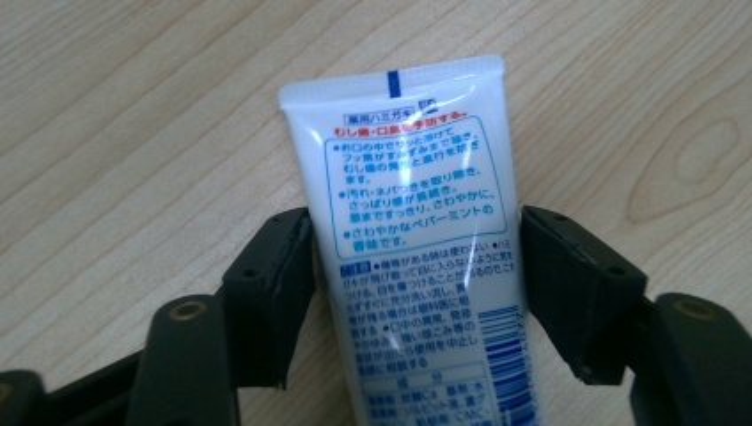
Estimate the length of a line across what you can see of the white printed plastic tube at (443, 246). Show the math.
Actual span: about 4.2 cm
Endpoints: (323, 258), (517, 239)
Span in pixels = sqrt((517 - 323)^2 + (258 - 239)^2) = 195 px
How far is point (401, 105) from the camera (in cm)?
10.1
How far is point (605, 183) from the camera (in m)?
0.11
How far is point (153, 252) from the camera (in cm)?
10.6
